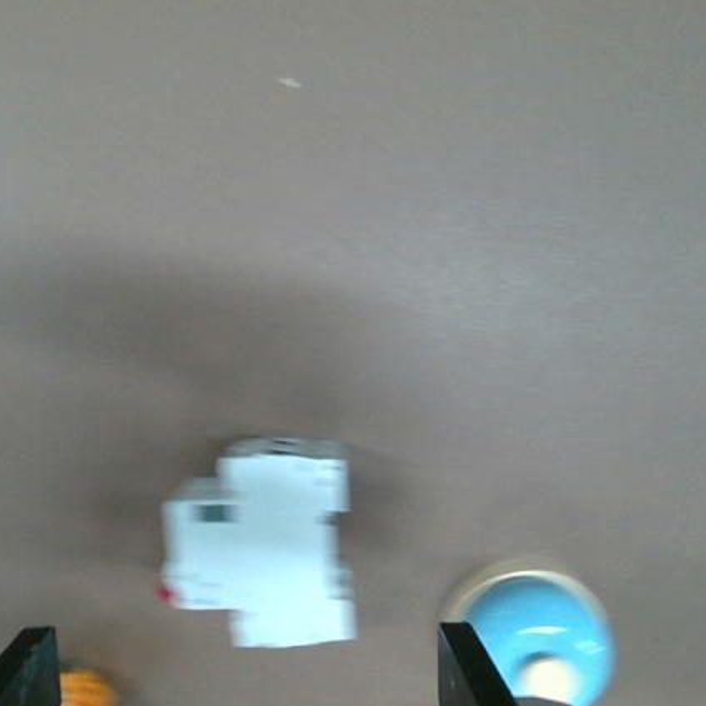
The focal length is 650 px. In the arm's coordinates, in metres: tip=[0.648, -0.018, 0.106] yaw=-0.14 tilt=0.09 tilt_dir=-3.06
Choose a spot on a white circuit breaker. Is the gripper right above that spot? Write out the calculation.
White circuit breaker: pixel (263, 545)
Going straight down, the gripper lands at: (278, 528)
Gap right in the image ≈ -0.005 m
Gap up in the image ≈ -0.007 m
Image right, in the arm's axes = (cos(yaw), sin(yaw)) = (cos(-0.14), sin(-0.14)) = (0.990, -0.140)
Image up, in the arm's axes = (-sin(yaw), cos(yaw)) = (0.140, 0.990)
Move = gap right × image right + gap up × image up = -0.005 × (0.990, -0.140) + (-0.007) × (0.140, 0.990) = (-0.006, -0.006) m
Goal = tip + move = (0.648, -0.018) + (-0.006, -0.006) = (0.642, -0.024) m
Distance to move = √((-0.006)² + (-0.006)²) = 0.008 m
Lined up (within 0.02 m)? 0.008 < 0.02, so yes
